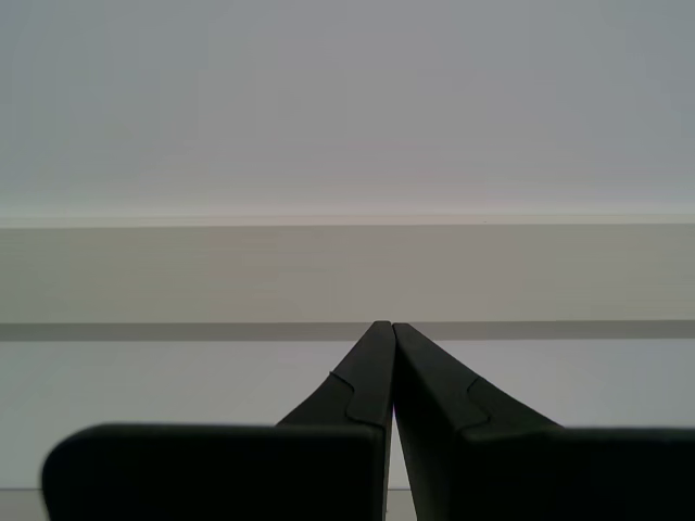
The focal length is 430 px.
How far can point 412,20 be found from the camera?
1.156ft

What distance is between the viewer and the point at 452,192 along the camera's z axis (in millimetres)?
392

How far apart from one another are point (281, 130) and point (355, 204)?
94mm

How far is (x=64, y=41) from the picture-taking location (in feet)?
1.21

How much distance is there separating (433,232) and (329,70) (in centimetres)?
16.9

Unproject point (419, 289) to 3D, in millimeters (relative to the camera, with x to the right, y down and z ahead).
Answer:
(69, 30, 406)

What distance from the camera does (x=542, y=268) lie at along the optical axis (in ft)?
1.29

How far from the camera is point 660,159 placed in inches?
14.75

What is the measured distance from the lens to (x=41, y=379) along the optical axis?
1.533 feet

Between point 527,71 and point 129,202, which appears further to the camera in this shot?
point 129,202

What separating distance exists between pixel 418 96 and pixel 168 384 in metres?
0.39

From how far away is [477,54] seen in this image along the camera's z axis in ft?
1.17

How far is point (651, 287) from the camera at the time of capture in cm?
39.3

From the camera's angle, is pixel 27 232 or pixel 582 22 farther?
pixel 27 232

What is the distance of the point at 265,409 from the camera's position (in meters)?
0.46

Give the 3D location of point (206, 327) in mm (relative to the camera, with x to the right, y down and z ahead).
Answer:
(-144, 71, 439)

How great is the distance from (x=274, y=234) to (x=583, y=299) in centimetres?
29.7

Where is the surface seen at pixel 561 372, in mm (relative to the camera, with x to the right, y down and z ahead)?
(216, 116, 427)

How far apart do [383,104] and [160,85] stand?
199 mm

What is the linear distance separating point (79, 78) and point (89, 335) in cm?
25.6
